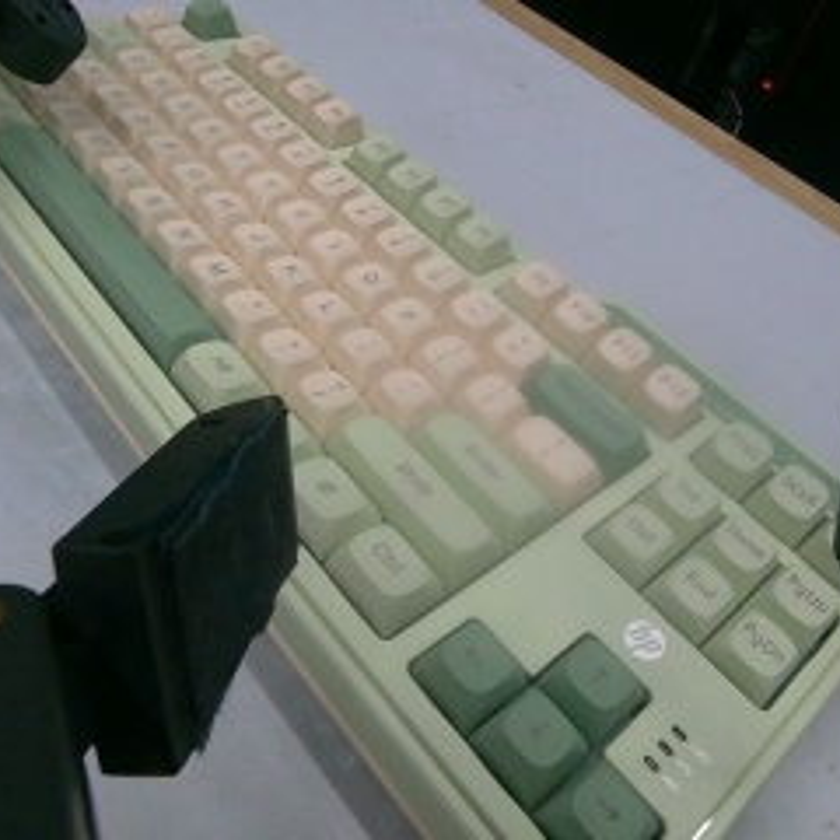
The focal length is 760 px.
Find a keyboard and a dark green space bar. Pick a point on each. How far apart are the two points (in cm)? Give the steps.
Keyboard: pixel (575, 624), depth ≈ 17.5 cm
Dark green space bar: pixel (169, 323), depth ≈ 20.1 cm
Gap in the image plane ≈ 12.8 cm
Depth gap = 20.1 − 17.5 = 2.6 cm
Total distance = √(gap in the image plane² + depth gap²) = √(12.8² + 2.6²) = 13.1 cm
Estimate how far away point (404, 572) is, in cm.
16.6
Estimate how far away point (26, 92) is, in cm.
26.0
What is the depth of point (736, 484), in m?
0.210
